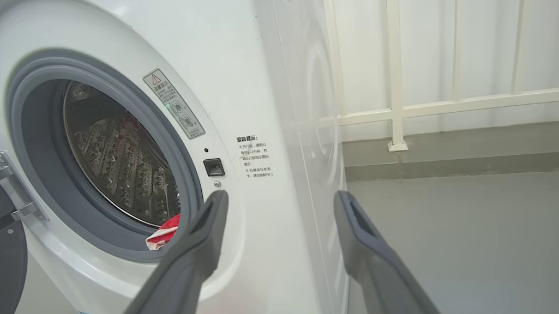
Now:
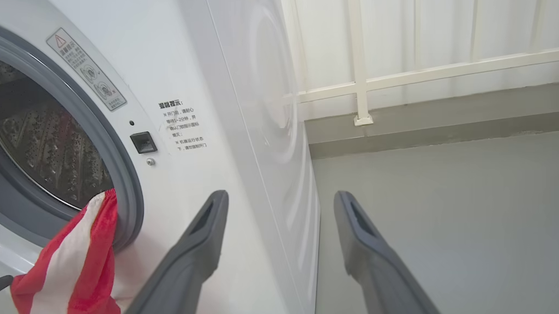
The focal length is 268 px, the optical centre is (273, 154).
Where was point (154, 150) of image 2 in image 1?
[222, 174]
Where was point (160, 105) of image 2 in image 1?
[237, 139]
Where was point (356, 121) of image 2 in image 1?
[391, 147]
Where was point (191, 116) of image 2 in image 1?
[263, 149]
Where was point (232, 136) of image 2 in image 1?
[294, 167]
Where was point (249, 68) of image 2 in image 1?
[307, 105]
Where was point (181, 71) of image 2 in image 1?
[260, 113]
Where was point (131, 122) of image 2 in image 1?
[205, 150]
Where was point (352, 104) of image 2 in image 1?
[386, 129]
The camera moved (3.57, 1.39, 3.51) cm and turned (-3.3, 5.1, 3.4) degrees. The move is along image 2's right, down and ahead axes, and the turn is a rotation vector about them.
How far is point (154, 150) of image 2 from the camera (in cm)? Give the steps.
Same point in image 1: (222, 174)
Lens distortion: small
Without the rotation = (222, 174) rotated by (3.3, -5.1, -3.4) degrees = (198, 163)
Shift in x = 198 − 154 = 44 px
Pixels from centre = 198 − 273 = -75 px
Depth = (focal length × move right − pixels from centre × move ahead) ÷ shift = (268 × 3.57 − (-75) × 3.51) ÷ 44 = (956.76 − (-263.25)) ÷ 44 = 1220.01 ÷ 44 = 27.7 cm
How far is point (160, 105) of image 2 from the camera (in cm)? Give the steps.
Same point in image 1: (237, 139)
Lens distortion: small
Without the rotation = (237, 139) rotated by (3.3, -5.1, -3.4) degrees = (211, 126)
Shift in x = 211 − 160 = 51 px
Pixels from centre = 211 − 273 = -62 px
Depth = (focal length × move right − pixels from centre × move ahead) ÷ shift = (268 × 3.57 − (-62) × 3.51) ÷ 51 = (956.76 − (-217.62)) ÷ 51 = 1174.38 ÷ 51 = 23.0 cm
